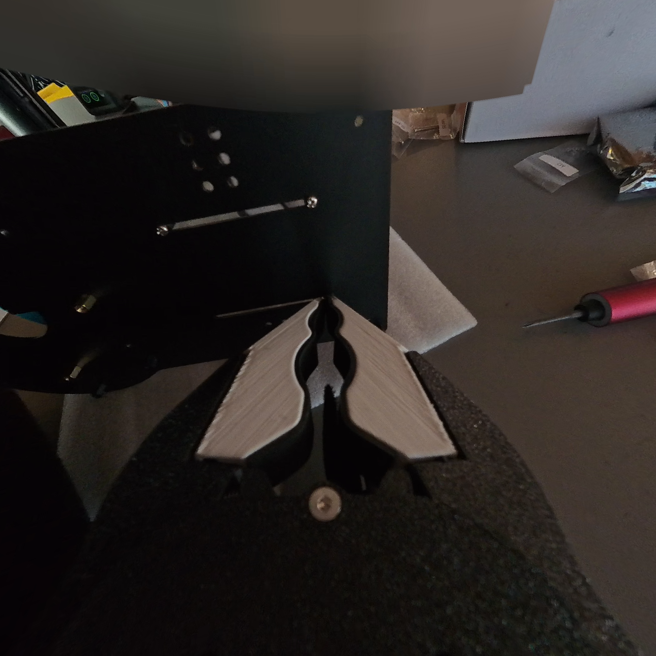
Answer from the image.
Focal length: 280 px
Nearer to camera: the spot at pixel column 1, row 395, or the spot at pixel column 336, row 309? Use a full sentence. Comparing the spot at pixel column 1, row 395 with the spot at pixel column 336, row 309, the nearer to the camera is the spot at pixel column 336, row 309.
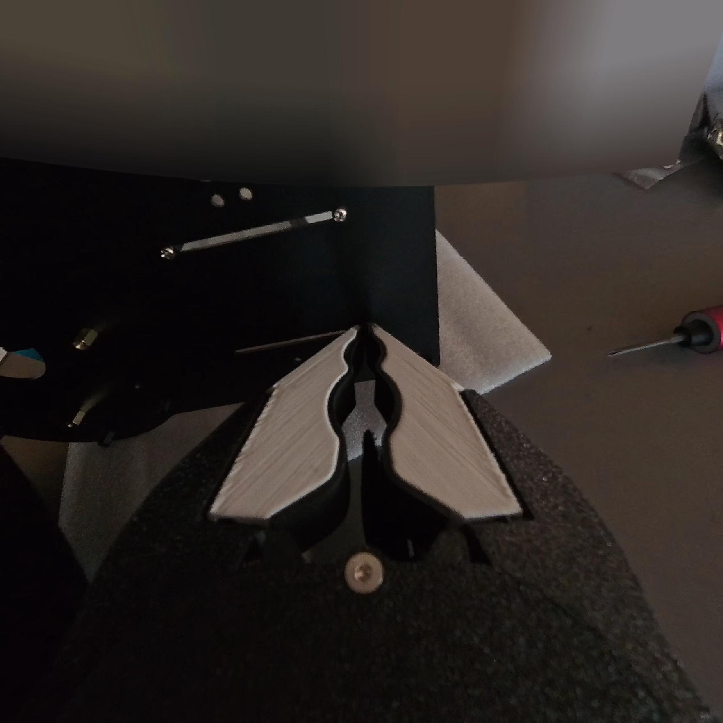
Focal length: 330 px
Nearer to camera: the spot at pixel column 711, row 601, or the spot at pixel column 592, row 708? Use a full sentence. Comparing the spot at pixel column 711, row 601 with the spot at pixel column 592, row 708, the nearer to the camera is the spot at pixel column 592, row 708.
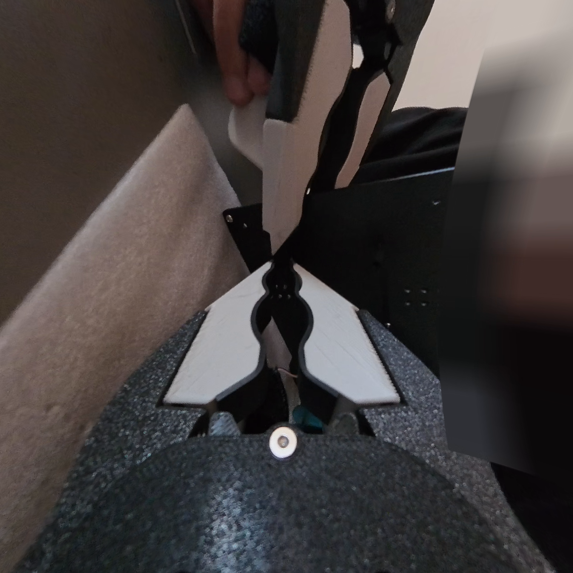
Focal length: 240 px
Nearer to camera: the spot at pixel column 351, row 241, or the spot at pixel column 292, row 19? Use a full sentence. Comparing the spot at pixel column 351, row 241 with the spot at pixel column 292, row 19, the nearer to the camera is the spot at pixel column 292, row 19.
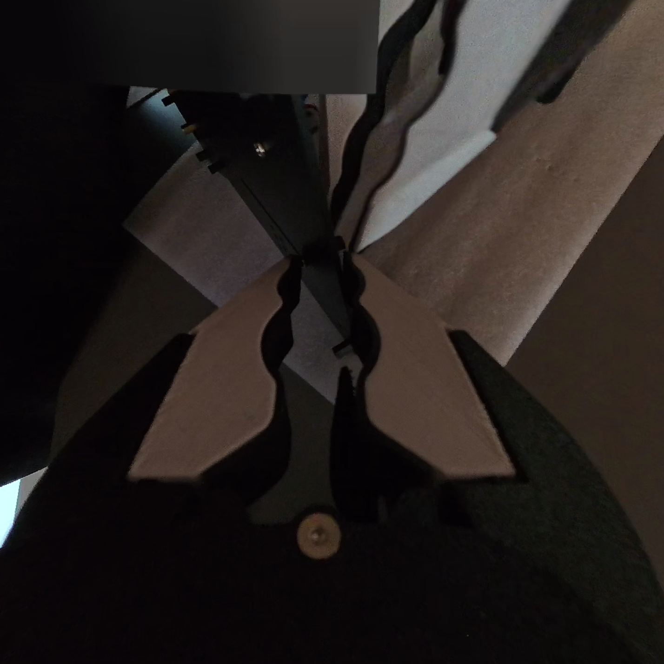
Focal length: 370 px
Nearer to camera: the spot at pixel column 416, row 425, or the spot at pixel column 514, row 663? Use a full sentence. Comparing the spot at pixel column 416, row 425 with the spot at pixel column 514, row 663, the nearer to the camera is the spot at pixel column 514, row 663.
